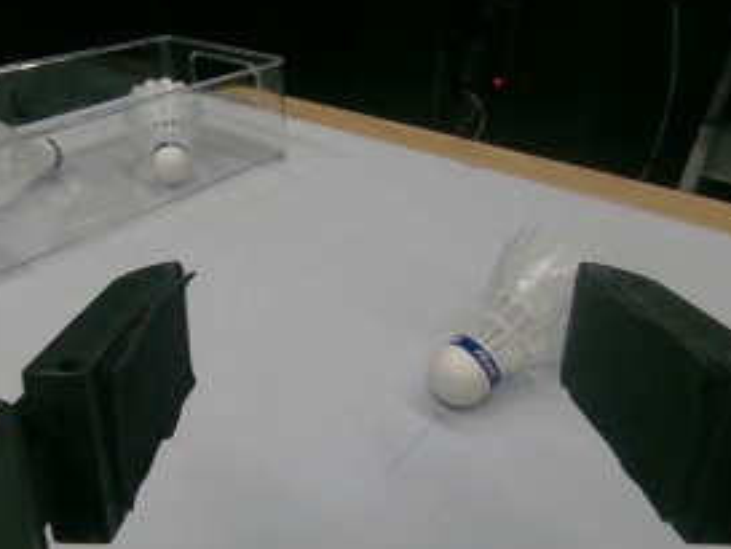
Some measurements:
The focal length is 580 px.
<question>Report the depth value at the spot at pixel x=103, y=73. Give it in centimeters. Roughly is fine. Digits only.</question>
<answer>47</answer>
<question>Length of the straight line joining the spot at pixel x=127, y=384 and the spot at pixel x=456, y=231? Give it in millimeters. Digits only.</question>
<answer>314</answer>
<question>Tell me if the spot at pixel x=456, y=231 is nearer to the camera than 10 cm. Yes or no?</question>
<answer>No.</answer>
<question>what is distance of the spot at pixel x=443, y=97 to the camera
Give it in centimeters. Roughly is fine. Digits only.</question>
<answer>182</answer>
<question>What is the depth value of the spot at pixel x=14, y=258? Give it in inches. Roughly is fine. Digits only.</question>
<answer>13</answer>
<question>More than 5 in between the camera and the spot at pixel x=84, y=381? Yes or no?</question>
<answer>No.</answer>
